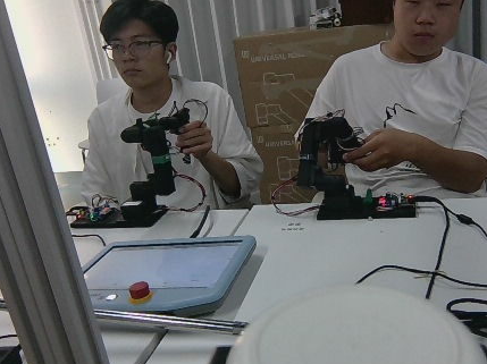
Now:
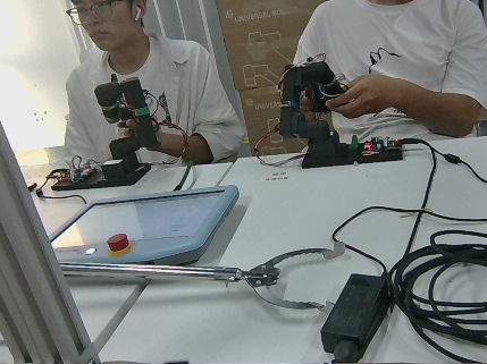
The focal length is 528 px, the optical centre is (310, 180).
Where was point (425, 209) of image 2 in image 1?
[438, 271]
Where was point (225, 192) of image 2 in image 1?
[243, 242]
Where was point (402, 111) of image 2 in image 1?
[415, 166]
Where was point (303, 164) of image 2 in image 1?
[318, 216]
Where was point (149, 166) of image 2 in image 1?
[166, 208]
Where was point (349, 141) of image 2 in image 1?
[363, 194]
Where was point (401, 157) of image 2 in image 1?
[414, 214]
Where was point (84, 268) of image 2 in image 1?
[107, 315]
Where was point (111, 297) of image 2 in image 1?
[130, 345]
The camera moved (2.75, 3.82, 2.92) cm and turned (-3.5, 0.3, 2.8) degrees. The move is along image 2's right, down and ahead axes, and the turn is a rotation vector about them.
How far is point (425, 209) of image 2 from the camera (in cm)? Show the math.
Same point in image 1: (438, 271)
Lens distortion: small
With the camera's turn undone = (438, 271) rotated by (3.5, -0.3, -2.8) degrees = (438, 232)
Shift in y = 232 - 209 = 23 px
Pixels from centre = 232 - 180 = 52 px
Depth = (focal length * move down - pixels from centre * move ahead) / shift = (528 * 3.82 - 52 * 2.92) / 23 = (2016.96 - 151.84) / 23 = 1865.12 / 23 = 81.1 cm
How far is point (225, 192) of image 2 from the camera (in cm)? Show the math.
Same point in image 1: (243, 242)
Lens distortion: small
With the camera's turn undone = (243, 242) rotated by (3.5, -0.3, -2.8) degrees = (243, 213)
Shift in y = 213 - 192 = 21 px
Pixels from centre = 213 - 180 = 33 px
Depth = (focal length * move down - pixels from centre * move ahead) / shift = (528 * 3.82 - 33 * 2.92) / 21 = (2016.96 - 96.36) / 21 = 1920.6 / 21 = 91.5 cm
